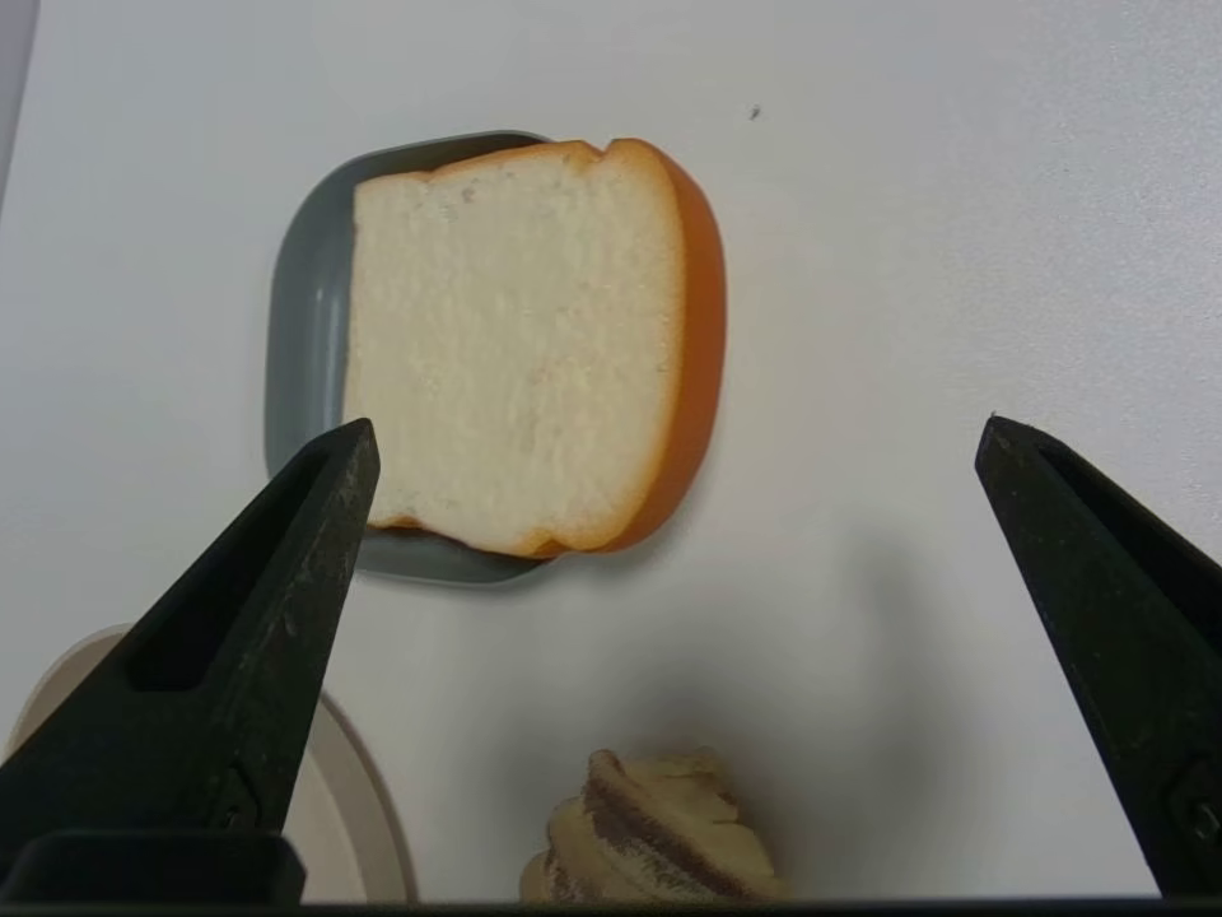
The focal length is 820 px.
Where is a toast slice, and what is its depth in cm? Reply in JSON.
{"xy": [517, 336], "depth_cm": 21.6}
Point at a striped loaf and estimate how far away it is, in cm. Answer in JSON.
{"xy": [651, 828], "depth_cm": 20.1}
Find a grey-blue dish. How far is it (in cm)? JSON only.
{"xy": [307, 317], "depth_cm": 28.4}
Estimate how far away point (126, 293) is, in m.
0.365
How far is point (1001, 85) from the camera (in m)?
0.203
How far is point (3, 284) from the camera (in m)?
0.414
